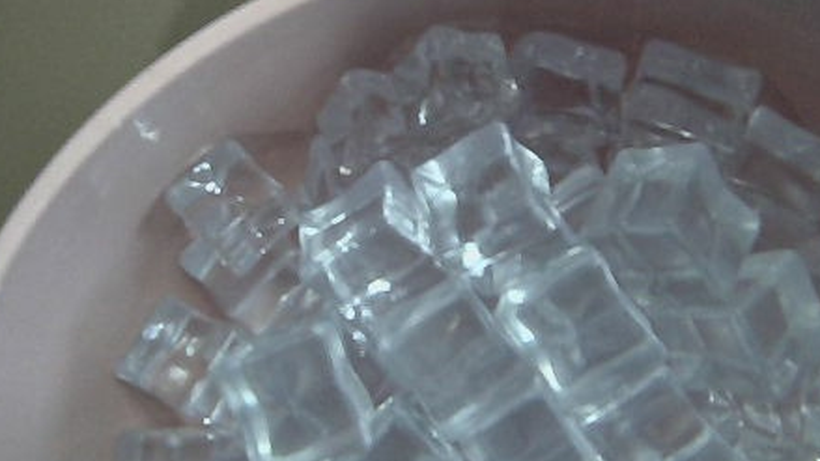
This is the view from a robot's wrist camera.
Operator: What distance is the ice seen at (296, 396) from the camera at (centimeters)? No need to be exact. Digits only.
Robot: 17
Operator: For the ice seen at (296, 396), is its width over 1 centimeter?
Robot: yes
